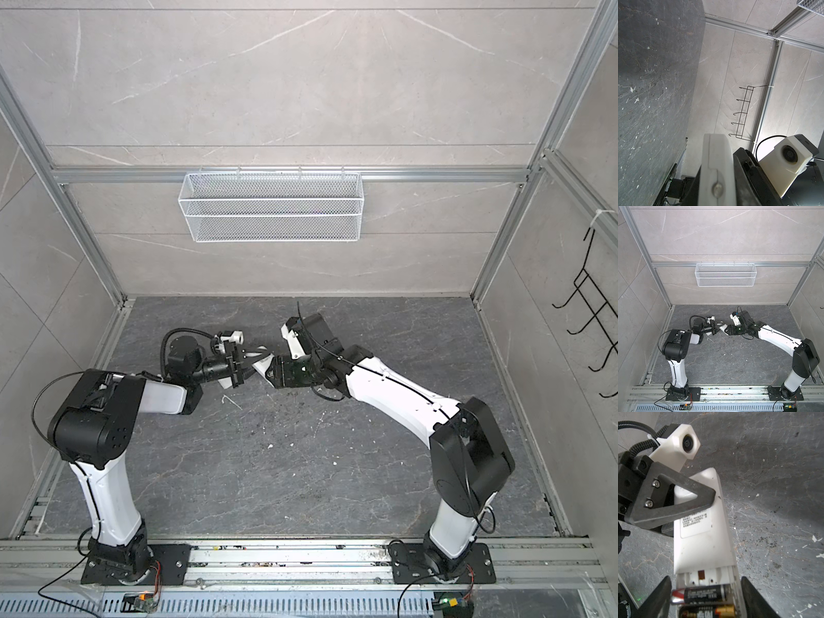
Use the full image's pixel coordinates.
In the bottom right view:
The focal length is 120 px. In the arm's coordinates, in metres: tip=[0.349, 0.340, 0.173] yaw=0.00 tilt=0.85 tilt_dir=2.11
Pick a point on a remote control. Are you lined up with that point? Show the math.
Remote control: at (703, 543)
Going straight down, the gripper lands at: (705, 581)
Gap right in the picture ≈ 0.003 m
Gap up in the picture ≈ 0.028 m
Picture right, in the arm's axes = (cos(yaw), sin(yaw)) = (cos(0.00), sin(0.00)) = (1.000, 0.000)
Picture up, in the arm's axes = (-sin(yaw), cos(yaw)) = (0.000, 1.000)
Move = gap right · picture right + gap up · picture up = 0.003 · (1.000, 0.000) + 0.028 · (0.000, 1.000) = (0.003, 0.028) m
New position = tip + move = (0.349, 0.340) + (0.003, 0.028) = (0.352, 0.368) m
Distance to move = √(0.003² + 0.028²) = 0.028 m
Lined up (within 0.02 m)? 0.028 ≥ 0.02, so no
